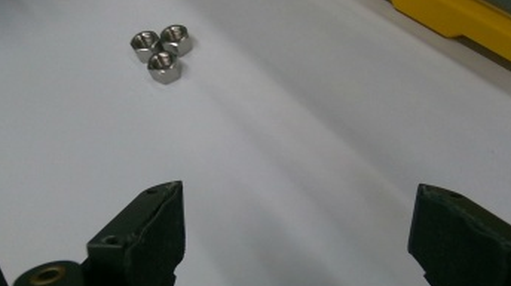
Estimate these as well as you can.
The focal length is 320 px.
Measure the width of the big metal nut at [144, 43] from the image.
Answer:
Approx. 19 mm.
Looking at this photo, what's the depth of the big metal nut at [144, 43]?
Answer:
Approx. 243 mm.
